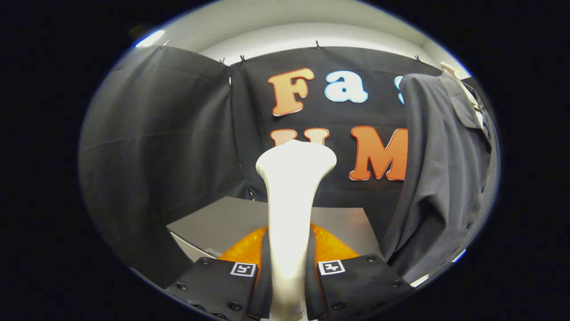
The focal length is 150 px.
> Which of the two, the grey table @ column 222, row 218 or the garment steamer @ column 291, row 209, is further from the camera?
The grey table sits farther back.
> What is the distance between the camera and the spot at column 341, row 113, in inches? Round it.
Its depth is about 28 inches.
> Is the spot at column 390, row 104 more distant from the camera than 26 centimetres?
Yes
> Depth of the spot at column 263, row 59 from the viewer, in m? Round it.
Maybe 0.77 metres.
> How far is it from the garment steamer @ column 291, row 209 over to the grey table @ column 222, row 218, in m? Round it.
I'd say 0.37 metres.
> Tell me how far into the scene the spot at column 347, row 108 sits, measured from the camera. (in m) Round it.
0.69 metres from the camera.
